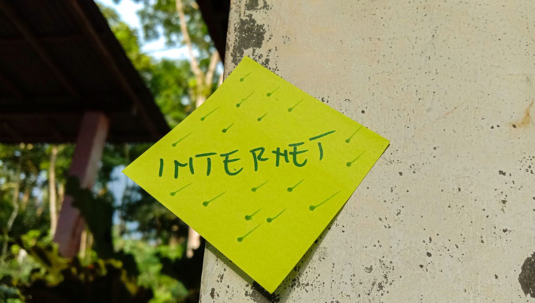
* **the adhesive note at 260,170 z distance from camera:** 6 in
